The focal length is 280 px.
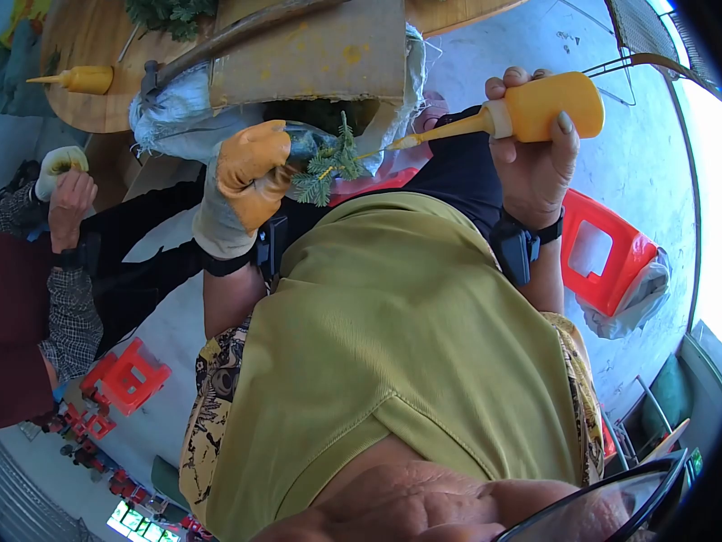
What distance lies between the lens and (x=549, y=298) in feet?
0.900

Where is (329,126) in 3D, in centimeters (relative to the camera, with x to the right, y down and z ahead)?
(-6.2, -31.3, 54.6)

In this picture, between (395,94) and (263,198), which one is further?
(395,94)

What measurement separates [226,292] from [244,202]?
133mm

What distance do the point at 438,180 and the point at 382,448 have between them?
0.448 m

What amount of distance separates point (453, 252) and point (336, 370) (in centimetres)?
17.1

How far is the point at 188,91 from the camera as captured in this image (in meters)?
0.247

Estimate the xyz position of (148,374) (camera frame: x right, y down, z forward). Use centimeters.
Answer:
(-153.3, 79.5, 149.9)

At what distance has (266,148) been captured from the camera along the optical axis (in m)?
0.173

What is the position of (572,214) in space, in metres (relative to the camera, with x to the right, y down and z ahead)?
(0.826, -0.202, 0.827)

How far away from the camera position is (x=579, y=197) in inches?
32.01

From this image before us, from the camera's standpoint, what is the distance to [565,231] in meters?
0.872

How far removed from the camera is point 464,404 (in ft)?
0.536

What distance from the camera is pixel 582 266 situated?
3.303 feet

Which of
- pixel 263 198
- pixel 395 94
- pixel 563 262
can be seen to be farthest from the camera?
pixel 563 262

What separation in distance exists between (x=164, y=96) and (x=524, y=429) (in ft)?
1.713

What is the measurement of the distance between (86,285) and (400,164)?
3.242ft

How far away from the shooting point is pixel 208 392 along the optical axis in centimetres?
20.6

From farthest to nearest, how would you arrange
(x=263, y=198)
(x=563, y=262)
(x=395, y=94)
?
(x=563, y=262) → (x=395, y=94) → (x=263, y=198)

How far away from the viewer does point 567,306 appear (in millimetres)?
1144

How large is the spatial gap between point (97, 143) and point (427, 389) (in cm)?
221.5

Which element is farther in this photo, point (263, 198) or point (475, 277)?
point (475, 277)
